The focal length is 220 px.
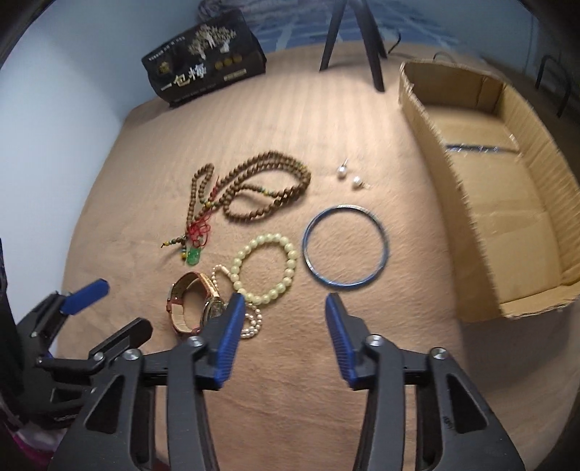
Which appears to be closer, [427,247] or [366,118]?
[427,247]

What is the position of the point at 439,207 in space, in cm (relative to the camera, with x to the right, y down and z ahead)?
(13.4, -2.9, 16.0)

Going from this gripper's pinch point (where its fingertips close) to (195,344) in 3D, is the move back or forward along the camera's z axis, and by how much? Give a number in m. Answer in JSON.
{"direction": "back", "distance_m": 0.057}

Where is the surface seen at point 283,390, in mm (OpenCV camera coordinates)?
(-1, 118, 148)

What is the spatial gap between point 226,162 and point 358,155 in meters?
0.155

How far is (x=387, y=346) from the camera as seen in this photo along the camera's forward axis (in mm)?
69

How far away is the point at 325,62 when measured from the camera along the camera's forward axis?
11.11 inches

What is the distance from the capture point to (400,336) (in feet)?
0.455

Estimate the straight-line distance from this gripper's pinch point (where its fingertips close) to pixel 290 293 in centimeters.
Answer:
4.7

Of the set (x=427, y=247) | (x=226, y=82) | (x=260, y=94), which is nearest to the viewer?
(x=427, y=247)

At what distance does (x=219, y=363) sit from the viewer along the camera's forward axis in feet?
0.221

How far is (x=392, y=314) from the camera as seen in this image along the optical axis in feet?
0.480

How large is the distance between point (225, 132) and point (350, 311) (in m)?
0.279

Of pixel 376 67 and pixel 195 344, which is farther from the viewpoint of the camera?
pixel 376 67

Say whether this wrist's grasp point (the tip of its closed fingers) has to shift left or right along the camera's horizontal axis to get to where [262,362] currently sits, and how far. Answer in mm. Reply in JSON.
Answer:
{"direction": "left", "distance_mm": 20}

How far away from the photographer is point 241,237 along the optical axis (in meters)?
0.210

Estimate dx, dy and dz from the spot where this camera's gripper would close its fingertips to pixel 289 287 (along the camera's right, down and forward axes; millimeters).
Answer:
(2, 1, 49)

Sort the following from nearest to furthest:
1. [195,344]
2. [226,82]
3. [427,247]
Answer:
[195,344]
[427,247]
[226,82]

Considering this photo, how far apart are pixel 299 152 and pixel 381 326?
187 millimetres

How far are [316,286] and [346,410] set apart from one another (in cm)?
10.4

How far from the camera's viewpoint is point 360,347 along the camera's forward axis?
2.85 inches

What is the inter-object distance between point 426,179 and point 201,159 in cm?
27.5

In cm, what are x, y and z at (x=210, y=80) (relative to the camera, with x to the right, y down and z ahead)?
(-15.0, -31.7, 34.1)

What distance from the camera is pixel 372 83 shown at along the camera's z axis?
0.815 feet

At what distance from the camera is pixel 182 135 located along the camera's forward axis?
32.4 cm

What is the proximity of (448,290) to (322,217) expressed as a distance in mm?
124

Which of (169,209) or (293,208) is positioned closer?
(293,208)
